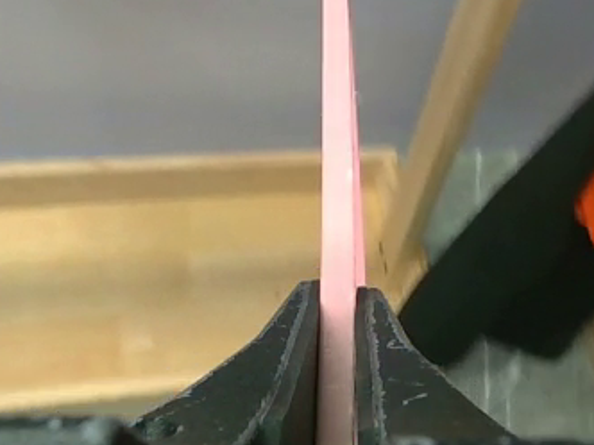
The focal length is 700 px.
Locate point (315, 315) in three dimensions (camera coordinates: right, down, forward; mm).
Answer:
(3, 16, 122)

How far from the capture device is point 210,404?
8.6 centimetres

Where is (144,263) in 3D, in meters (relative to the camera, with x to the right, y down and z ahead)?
(-0.141, 0.038, 0.672)

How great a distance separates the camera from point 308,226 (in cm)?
71.3

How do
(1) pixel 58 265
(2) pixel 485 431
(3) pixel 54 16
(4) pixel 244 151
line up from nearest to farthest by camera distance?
1. (2) pixel 485 431
2. (3) pixel 54 16
3. (1) pixel 58 265
4. (4) pixel 244 151

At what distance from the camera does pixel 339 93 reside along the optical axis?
164mm

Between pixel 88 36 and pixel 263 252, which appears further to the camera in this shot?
pixel 263 252

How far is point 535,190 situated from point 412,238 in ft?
0.49

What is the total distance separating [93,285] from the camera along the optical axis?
0.66 metres

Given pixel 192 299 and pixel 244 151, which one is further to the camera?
pixel 244 151

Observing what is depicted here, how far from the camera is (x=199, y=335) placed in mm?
635

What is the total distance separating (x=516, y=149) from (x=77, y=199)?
1.610ft

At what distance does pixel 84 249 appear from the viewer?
2.216 feet

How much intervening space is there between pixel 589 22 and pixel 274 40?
1.030 ft

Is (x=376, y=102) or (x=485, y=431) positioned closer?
(x=485, y=431)

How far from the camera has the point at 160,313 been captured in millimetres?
644

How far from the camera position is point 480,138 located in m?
0.80

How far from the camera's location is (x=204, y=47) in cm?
65.4

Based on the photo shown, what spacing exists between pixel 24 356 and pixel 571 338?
0.49 metres

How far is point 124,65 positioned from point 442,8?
0.30m

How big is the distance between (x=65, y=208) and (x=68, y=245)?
4.4 cm

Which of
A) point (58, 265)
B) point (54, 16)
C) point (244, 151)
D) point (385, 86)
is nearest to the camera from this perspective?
point (54, 16)

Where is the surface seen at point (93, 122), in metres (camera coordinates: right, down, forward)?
(-0.199, -0.099, 0.715)
